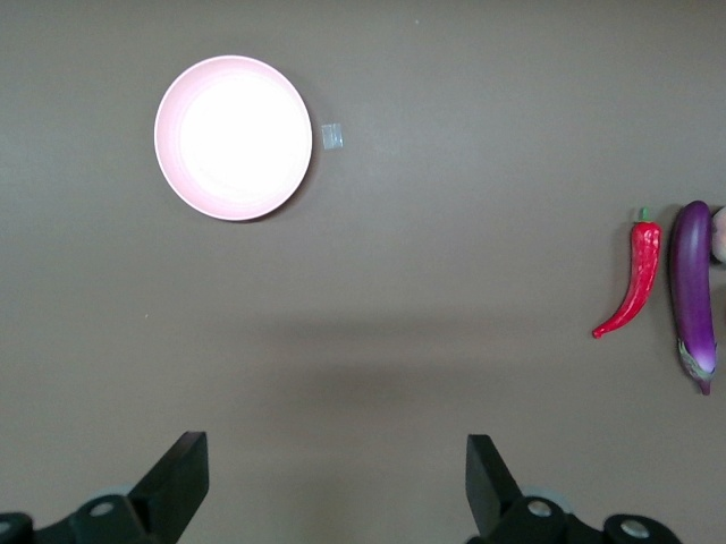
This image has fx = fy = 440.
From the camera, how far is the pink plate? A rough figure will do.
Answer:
56 centimetres
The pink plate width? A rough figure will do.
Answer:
20 centimetres
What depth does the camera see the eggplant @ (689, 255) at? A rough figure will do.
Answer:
53 centimetres
